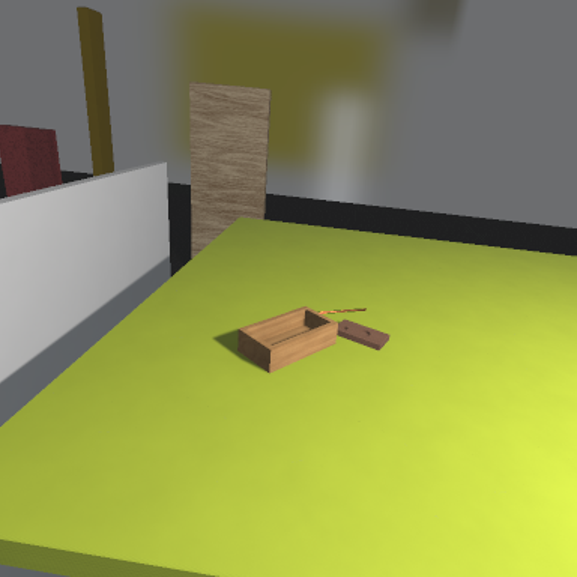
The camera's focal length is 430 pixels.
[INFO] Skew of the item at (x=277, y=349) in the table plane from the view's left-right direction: 42 deg
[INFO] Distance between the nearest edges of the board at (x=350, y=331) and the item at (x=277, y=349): 0.016 m
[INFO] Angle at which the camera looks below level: 23 deg
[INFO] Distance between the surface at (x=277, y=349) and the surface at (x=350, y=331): 0.133 m
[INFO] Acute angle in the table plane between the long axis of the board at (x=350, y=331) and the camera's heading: 58 deg
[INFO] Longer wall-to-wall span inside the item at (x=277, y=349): 0.098 m
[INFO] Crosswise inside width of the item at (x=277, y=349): 0.046 m
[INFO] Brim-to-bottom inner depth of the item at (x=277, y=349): 0.024 m
